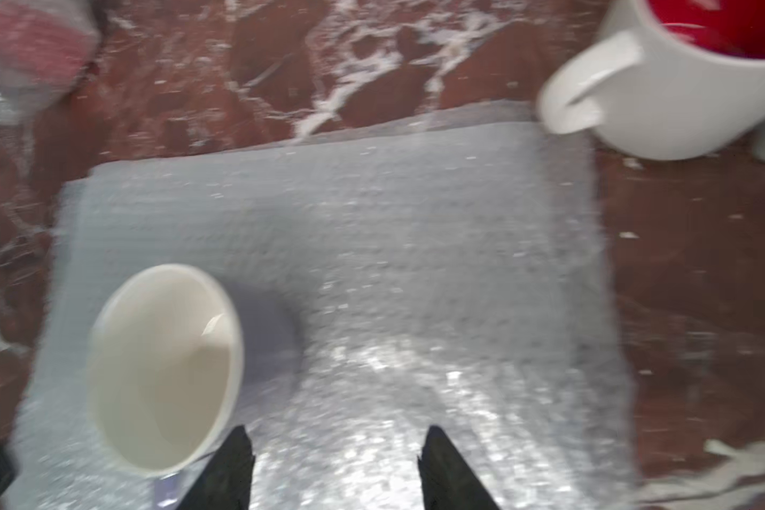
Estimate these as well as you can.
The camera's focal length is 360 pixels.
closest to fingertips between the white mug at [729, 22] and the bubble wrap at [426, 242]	the bubble wrap
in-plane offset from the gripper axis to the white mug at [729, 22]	8.1 inches to the right, then 3.9 inches up
